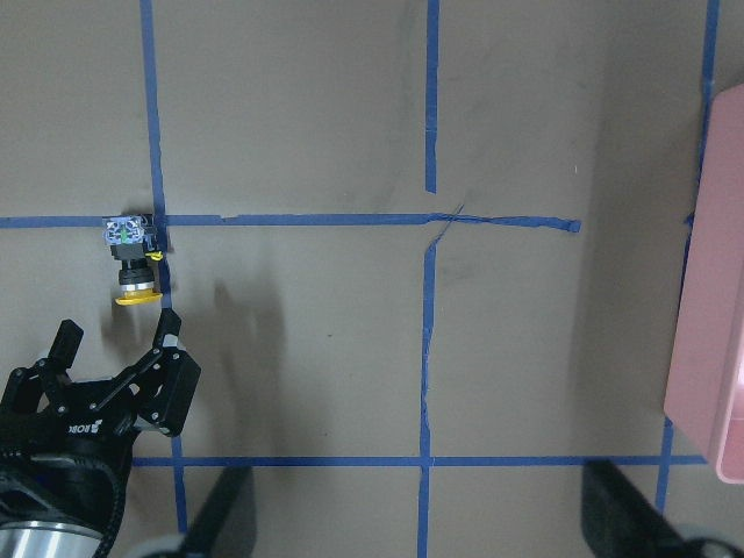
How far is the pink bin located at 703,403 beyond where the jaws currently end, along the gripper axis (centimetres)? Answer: 27.9 centimetres
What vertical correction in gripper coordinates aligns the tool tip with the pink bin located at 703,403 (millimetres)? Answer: down: 73 millimetres
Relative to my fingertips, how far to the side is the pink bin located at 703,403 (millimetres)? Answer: right: 256 millimetres
